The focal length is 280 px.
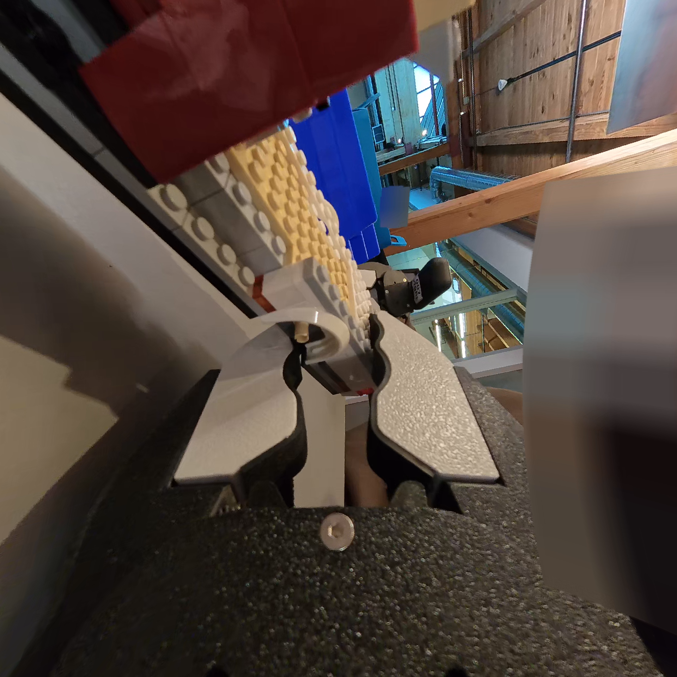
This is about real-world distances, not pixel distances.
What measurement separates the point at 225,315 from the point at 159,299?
4.6cm

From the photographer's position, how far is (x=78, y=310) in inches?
3.29

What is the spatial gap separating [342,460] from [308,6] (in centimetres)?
33.9

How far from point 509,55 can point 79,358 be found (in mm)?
5961

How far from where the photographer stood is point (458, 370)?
9.3 cm

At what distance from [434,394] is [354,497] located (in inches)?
10.33

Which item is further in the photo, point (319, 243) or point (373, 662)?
point (319, 243)

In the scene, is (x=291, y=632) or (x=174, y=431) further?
(x=174, y=431)

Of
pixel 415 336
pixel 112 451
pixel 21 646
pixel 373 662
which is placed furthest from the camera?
pixel 415 336

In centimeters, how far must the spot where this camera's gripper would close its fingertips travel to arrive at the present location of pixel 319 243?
5.0

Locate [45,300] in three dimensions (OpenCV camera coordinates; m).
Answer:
(-0.078, -0.010, 0.076)

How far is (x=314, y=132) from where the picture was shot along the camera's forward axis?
32.5 centimetres

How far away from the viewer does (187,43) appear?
0.129 ft

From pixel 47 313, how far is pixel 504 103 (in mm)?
6077

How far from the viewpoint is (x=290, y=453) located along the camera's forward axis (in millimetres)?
71

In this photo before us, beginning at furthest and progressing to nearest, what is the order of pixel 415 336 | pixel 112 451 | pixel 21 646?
1. pixel 415 336
2. pixel 112 451
3. pixel 21 646

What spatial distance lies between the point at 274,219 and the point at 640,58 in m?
2.441

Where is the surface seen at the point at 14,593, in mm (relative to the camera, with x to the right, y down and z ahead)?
(-66, 52, 58)

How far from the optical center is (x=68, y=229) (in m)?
0.086

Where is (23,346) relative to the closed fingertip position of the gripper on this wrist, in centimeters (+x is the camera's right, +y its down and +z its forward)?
(-7.6, 1.1, -7.5)

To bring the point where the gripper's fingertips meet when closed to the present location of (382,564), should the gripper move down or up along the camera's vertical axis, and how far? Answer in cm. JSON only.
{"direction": "down", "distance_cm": 4.6}

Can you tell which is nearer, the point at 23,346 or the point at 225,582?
the point at 225,582

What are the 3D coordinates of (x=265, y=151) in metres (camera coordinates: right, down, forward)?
(-0.020, -0.051, 0.077)

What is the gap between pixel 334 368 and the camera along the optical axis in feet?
0.384

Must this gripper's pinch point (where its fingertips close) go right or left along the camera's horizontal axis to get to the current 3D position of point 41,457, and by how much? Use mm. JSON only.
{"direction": "left", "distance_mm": 70}

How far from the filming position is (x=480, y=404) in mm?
80

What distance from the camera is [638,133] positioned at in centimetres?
219.5
